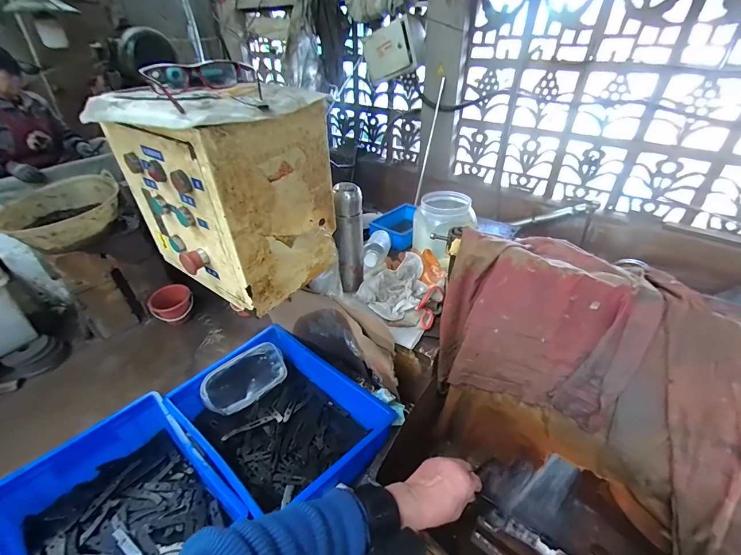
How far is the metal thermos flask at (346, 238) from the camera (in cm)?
75.0
